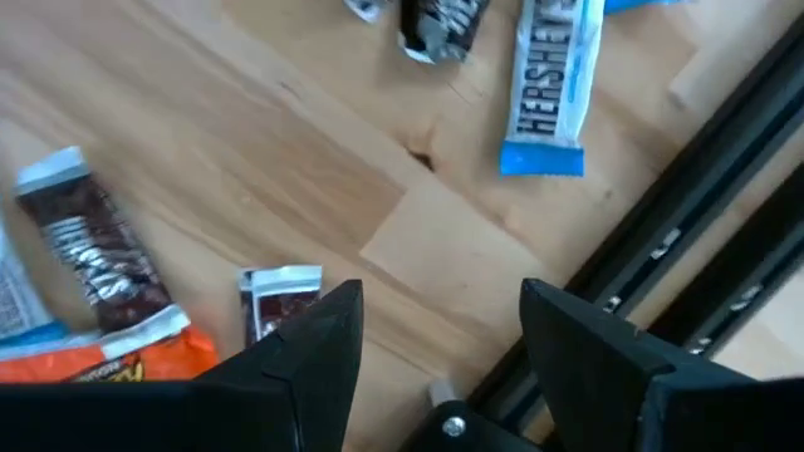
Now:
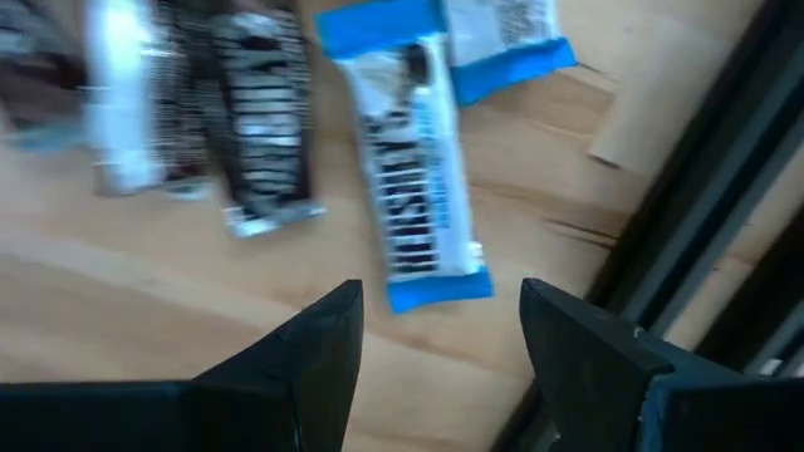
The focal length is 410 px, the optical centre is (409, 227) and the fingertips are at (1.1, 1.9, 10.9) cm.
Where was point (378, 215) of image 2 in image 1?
[519, 76]
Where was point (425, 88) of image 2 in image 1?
out of view
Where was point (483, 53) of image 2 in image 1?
out of view
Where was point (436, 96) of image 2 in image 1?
out of view
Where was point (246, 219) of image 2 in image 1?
[408, 47]
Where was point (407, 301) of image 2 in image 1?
[513, 165]
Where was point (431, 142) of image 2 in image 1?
[583, 26]
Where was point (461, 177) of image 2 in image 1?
[593, 64]
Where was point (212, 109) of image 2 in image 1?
out of view
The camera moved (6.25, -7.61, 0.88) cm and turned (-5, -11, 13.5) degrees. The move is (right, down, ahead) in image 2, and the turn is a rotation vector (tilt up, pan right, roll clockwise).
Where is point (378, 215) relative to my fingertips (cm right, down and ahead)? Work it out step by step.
Match in image 1: (519, 76)
Lens distortion: small
With the camera's turn undone = (519, 76) rotated by (5, 11, -13.5) degrees = (567, -12)
Parallax in y = -12 - 215 = -227 px
Pixels from centre = -12 - 227 = -239 px
Depth = (focal length * move down - pixels from centre * move ahead) / parallax = (410 * (-7.61) - (-239) * 0.88) / (-227) = (-3120.1 - (-210.32)) / (-227) = -2909.78 / (-227) = 12.8 cm
Right of the camera = (x - centre x) * depth / focal length = (378 - 409) * 12.8 / 410 = -1.0 cm
Down from the camera = (y - centre y) * depth / focal length = (215 - 227) * 12.8 / 410 = -0.4 cm
Offset = (right, down, depth) - fingertips = (-1.0, -0.4, 12.8) - (1.1, 1.9, 10.9) = (-2.1, -2.3, 1.9) cm
Would closing now pinch that exact spot? no
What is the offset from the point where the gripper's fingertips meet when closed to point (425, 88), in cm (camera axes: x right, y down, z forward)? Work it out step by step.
Match in image 1: out of view, so can't triangulate
Estimated depth ~ 11.3 cm
Right of the camera = (x - centre x) * depth / focal length = (425 - 409) * 11.3 / 410 = 0.4 cm
Down from the camera = (y - centre y) * depth / focal length = (88 - 227) * 11.3 / 410 = -3.8 cm
Offset = (right, down, depth) - fingertips = (0.4, -3.8, 11.3) - (1.1, 1.9, 10.9) = (-0.7, -5.7, 0.4) cm
Would closing now pinch that exact spot? no
